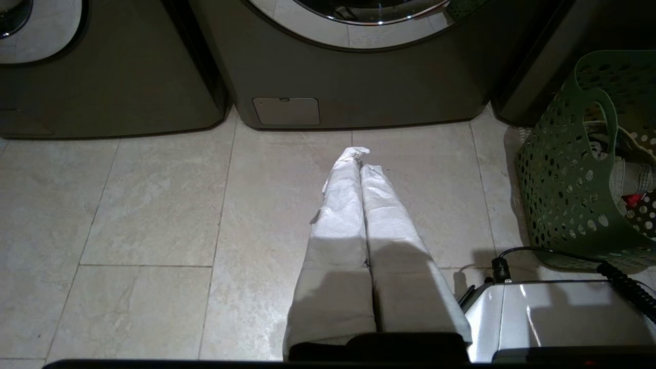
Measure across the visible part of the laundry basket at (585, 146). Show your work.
Real size ≈ 37.1 cm
Opposite edges: (585, 56), (585, 255)
Size in the image = 255 - 56 = 199 px
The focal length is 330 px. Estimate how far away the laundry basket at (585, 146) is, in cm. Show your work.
Distance = focal length * real size / size in the image = 330 * 37.1 / 199 = 61.5 cm
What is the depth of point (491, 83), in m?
0.784
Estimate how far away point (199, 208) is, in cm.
83.9
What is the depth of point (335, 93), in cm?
77.8
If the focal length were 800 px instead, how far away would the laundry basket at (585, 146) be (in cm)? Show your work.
Distance = focal length * real size / size in the image = 800 * 37.1 / 199 = 149.1 cm
